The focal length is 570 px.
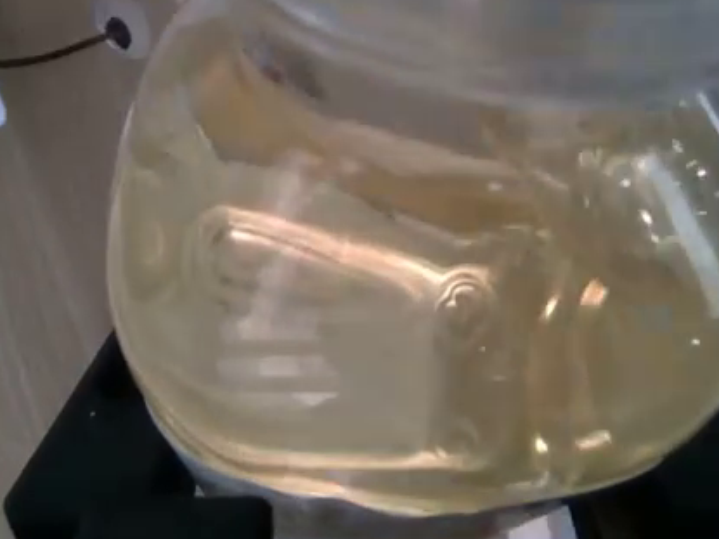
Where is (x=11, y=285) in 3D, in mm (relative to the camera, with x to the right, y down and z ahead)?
(-218, 10, 333)

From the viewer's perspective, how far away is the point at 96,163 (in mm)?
408

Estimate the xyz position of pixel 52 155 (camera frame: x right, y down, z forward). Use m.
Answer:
(-0.214, -0.080, 0.371)

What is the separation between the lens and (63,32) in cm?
38.8

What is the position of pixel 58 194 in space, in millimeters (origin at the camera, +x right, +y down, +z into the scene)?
(-210, -52, 373)

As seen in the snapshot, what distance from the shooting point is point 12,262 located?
336 millimetres

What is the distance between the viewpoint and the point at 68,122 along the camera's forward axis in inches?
15.22

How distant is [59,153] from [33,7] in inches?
4.03

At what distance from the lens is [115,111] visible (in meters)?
0.430

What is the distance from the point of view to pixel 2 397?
1.051 feet

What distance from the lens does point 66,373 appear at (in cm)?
36.5

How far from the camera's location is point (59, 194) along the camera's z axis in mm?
374

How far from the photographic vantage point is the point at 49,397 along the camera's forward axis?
0.350m

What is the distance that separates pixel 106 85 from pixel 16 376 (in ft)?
0.766
